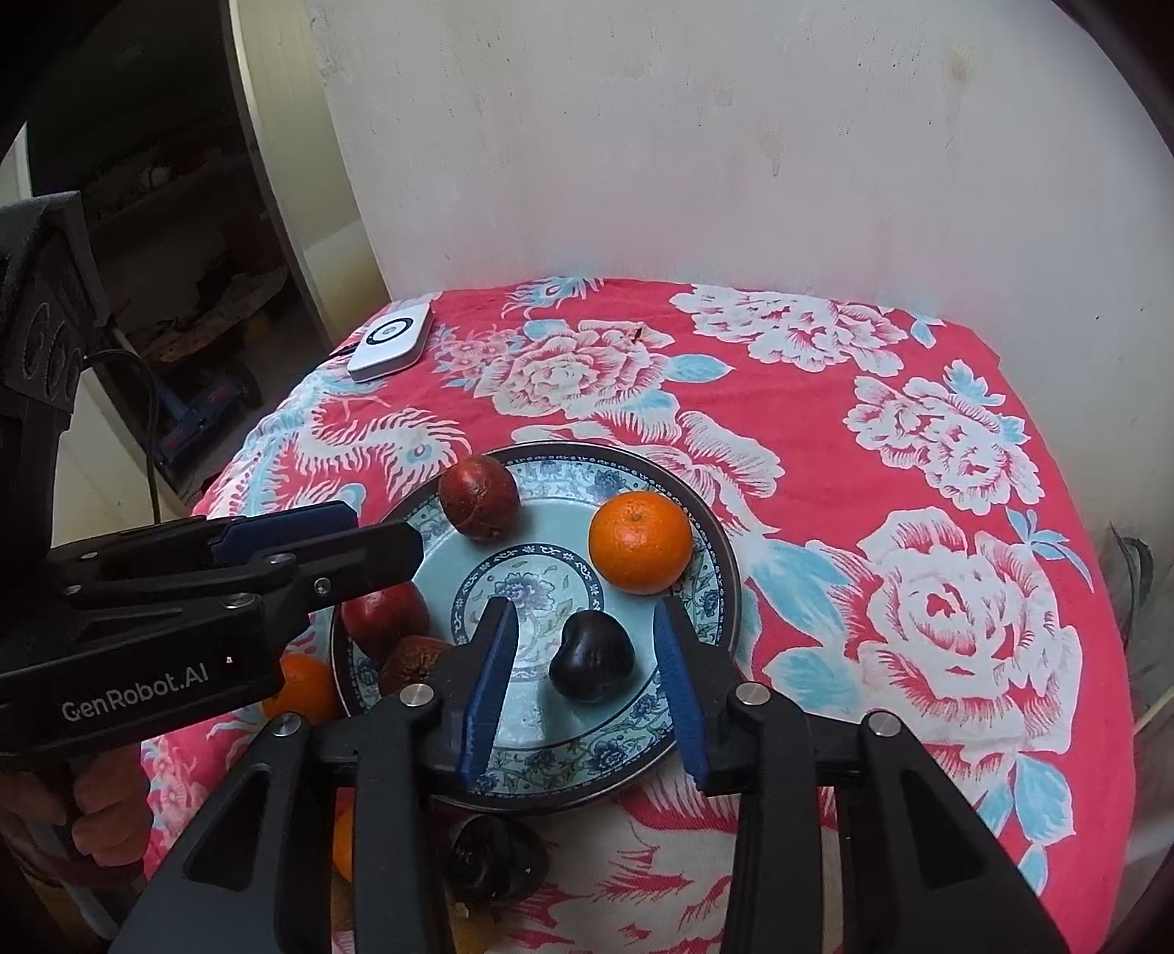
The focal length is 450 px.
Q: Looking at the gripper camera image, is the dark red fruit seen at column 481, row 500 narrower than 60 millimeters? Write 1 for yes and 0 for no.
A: 1
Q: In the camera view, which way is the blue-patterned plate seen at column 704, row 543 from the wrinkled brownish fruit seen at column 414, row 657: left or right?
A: right
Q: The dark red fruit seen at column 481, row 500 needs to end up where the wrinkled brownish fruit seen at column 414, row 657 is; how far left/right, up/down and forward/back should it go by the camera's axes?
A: left 12 millimeters, down 46 millimeters and back 44 millimeters
